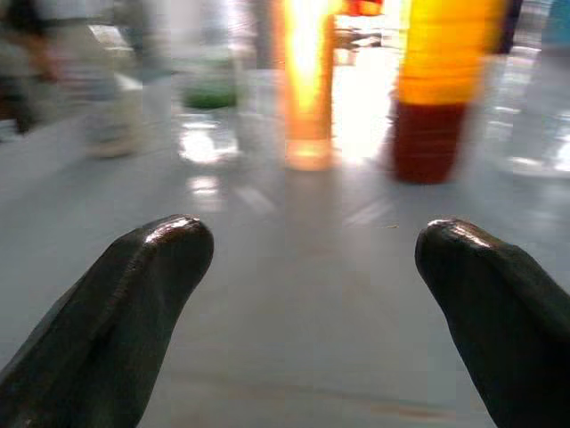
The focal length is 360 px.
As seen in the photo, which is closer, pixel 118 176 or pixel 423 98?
pixel 423 98

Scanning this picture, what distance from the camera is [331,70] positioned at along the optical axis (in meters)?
0.286

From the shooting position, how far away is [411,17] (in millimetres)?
251

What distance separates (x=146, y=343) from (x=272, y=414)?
76mm

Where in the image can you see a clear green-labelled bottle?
[209, 99]

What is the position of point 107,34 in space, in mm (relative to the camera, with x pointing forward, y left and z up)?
(318, 158, 158)

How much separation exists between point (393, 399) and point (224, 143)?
25.3 centimetres

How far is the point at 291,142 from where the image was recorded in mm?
321

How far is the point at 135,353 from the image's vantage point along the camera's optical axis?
65 millimetres

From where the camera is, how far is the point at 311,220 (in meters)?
0.248

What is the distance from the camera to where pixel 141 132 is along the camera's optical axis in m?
0.361

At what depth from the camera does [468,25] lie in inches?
9.10

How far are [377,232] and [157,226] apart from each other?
0.565ft

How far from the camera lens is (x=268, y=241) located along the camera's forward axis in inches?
8.96

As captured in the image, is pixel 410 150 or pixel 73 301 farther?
pixel 410 150

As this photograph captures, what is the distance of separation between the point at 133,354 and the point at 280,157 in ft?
0.956

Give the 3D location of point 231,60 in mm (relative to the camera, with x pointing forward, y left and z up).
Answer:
(288, 44, 122)

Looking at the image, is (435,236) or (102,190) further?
(102,190)
